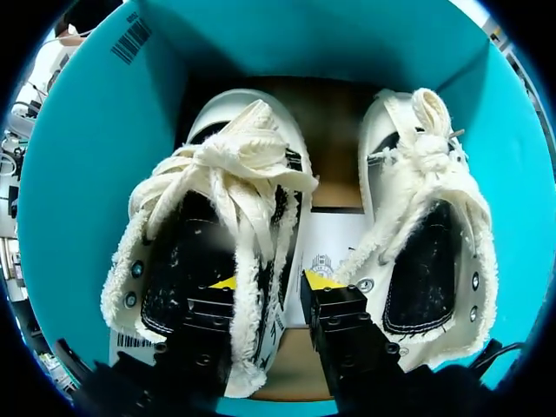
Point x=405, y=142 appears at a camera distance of 8.0 cm.
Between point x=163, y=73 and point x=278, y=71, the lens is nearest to point x=163, y=73.
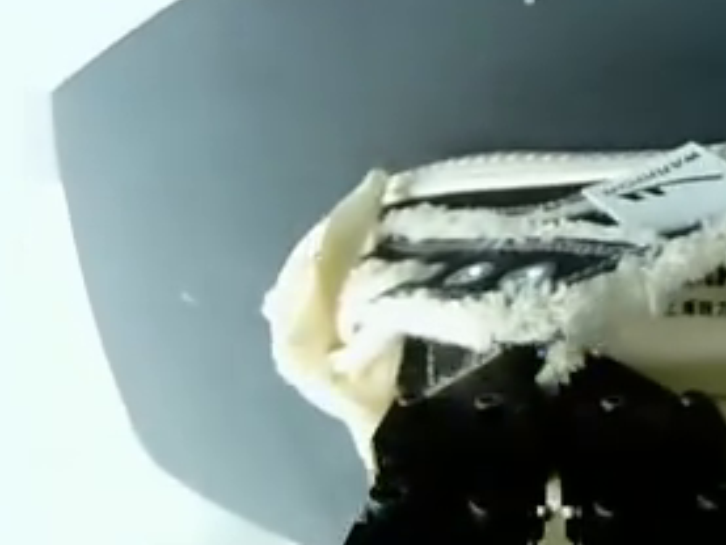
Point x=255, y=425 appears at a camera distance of 34.9 cm.
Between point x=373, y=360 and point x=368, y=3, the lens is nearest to point x=373, y=360.
